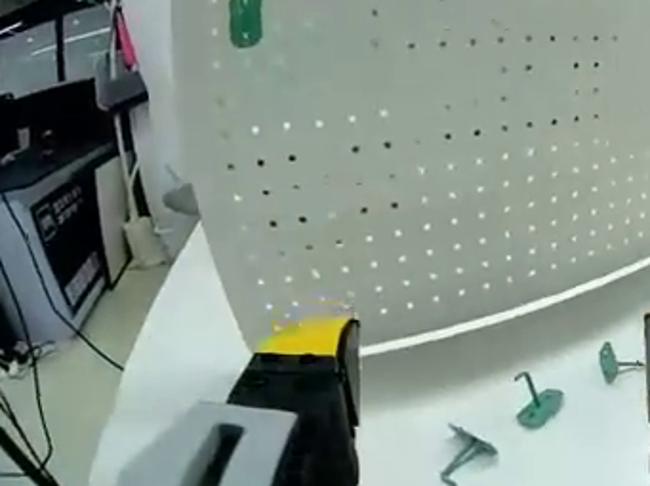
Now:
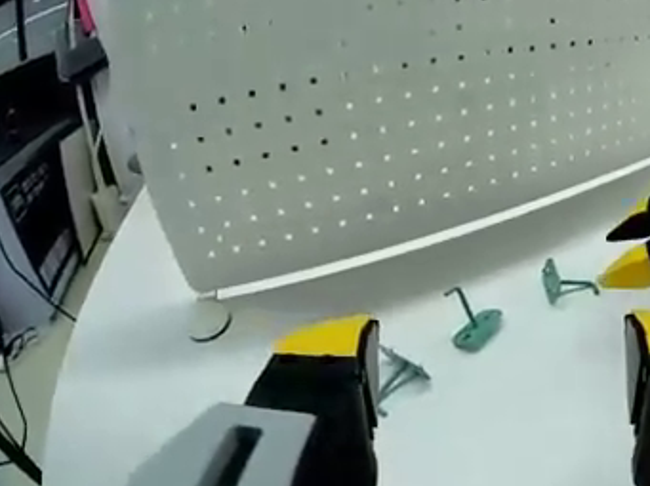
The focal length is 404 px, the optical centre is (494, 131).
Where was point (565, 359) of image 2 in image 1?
[621, 435]
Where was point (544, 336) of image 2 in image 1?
[599, 413]
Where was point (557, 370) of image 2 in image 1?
[614, 446]
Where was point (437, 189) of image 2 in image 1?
[502, 275]
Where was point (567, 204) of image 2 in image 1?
[620, 285]
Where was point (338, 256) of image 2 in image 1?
[403, 335]
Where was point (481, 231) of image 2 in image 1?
[540, 312]
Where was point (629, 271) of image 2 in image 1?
out of view
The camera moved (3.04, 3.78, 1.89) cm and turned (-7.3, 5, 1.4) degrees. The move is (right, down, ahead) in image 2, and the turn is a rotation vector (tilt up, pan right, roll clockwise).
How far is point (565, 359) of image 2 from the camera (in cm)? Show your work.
Same point in image 1: (621, 435)
Lens distortion: too large to triangulate
Estimated depth ≈ 24.5 cm
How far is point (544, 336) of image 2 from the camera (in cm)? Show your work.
Same point in image 1: (599, 413)
Lens distortion: too large to triangulate
Estimated depth ≈ 26.8 cm
